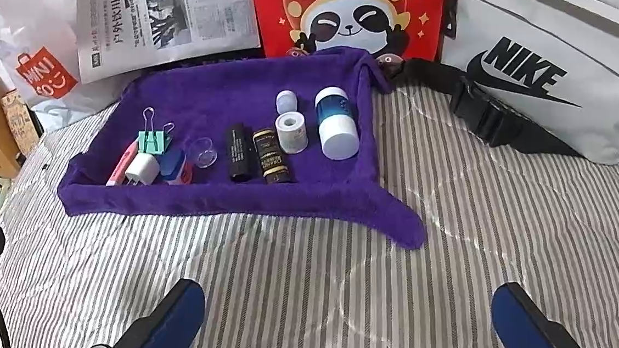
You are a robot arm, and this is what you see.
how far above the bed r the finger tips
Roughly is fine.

To bring its tips level with the bed, the hand must descend 5 inches.

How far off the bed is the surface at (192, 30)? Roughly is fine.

The surface at (192, 30) is 3 inches above the bed.

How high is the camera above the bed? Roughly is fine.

The camera is 10 inches above the bed.

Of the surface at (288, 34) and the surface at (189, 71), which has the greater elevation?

Of the surface at (288, 34) and the surface at (189, 71), the surface at (288, 34) is higher.

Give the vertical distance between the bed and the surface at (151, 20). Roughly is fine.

The surface at (151, 20) is 5 inches above the bed.

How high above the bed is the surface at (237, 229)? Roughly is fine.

The surface at (237, 229) is 0 inches above the bed.

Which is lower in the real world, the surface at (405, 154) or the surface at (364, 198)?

Of the surface at (405, 154) and the surface at (364, 198), the surface at (405, 154) is lower.

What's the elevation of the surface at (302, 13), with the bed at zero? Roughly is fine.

Relative to the bed, the height of the surface at (302, 13) is 4 inches.

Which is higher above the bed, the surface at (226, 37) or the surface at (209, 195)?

Of the surface at (226, 37) and the surface at (209, 195), the surface at (226, 37) is higher.

